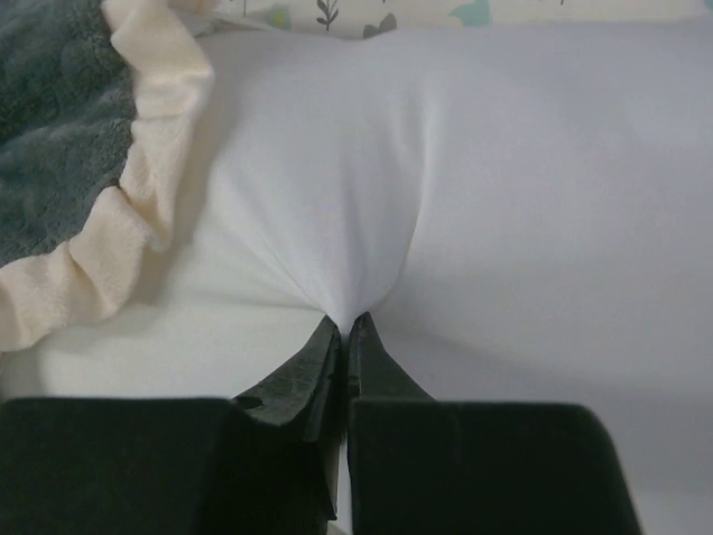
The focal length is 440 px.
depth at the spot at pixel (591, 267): 7 inches.
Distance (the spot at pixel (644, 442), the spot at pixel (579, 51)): 8 inches.
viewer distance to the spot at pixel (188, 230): 8 inches.
